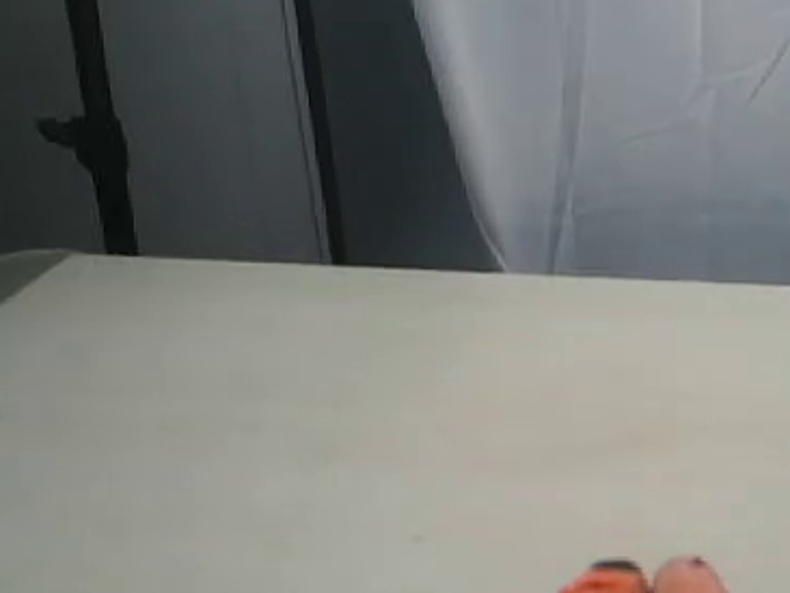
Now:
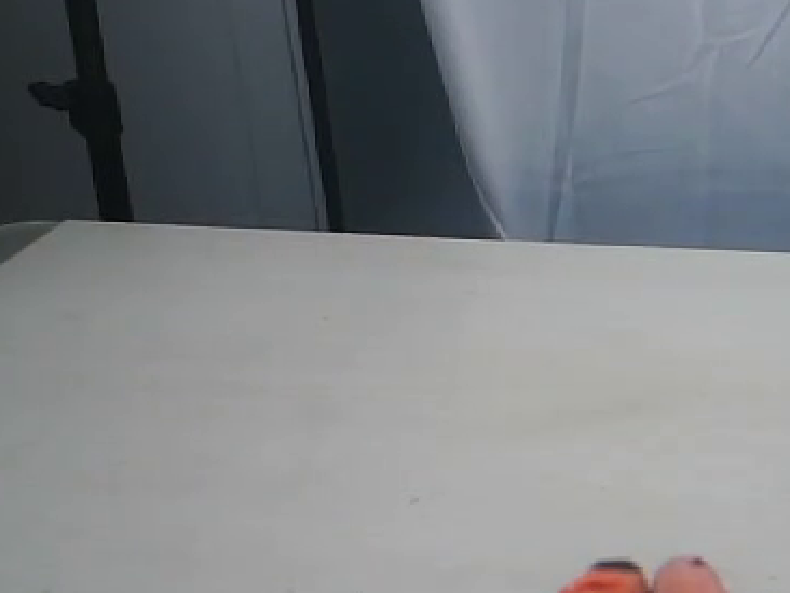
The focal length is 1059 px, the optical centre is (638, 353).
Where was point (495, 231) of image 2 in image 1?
[496, 264]
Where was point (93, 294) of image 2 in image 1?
[99, 329]
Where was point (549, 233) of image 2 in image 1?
[550, 266]
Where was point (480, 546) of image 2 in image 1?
[479, 583]
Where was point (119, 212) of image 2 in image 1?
[124, 246]
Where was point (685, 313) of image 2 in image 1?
[683, 348]
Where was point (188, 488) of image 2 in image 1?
[191, 525]
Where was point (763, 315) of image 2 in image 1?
[760, 350]
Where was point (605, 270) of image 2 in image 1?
[604, 304]
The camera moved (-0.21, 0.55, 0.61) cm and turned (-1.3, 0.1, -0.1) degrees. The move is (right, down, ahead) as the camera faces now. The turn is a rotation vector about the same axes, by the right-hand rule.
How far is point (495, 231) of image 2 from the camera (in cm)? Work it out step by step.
In image 1: (496, 264)
Lens distortion: small
Without the rotation = (496, 264) rotated by (1.3, -0.1, 0.1) degrees = (494, 239)
Shift in y = 239 - 231 = 8 px, too small to triangulate
Depth by eye ≈ 74.7 cm
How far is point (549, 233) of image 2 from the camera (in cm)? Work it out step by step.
In image 1: (550, 266)
Lens distortion: small
Without the rotation = (550, 266) rotated by (1.3, -0.1, 0.1) degrees = (548, 242)
Shift in y = 242 - 233 = 9 px, too small to triangulate
Depth by eye ≈ 75.0 cm
